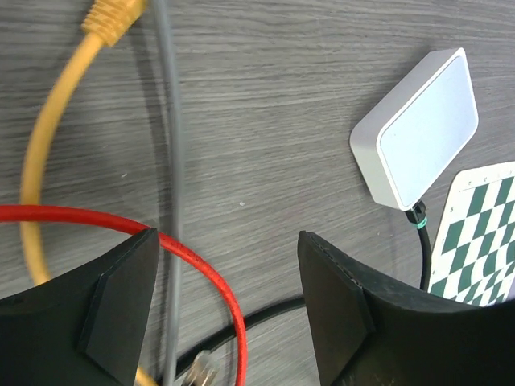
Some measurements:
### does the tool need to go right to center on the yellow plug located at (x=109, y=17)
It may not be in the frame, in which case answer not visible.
No

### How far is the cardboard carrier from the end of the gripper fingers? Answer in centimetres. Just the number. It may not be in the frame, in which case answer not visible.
not visible

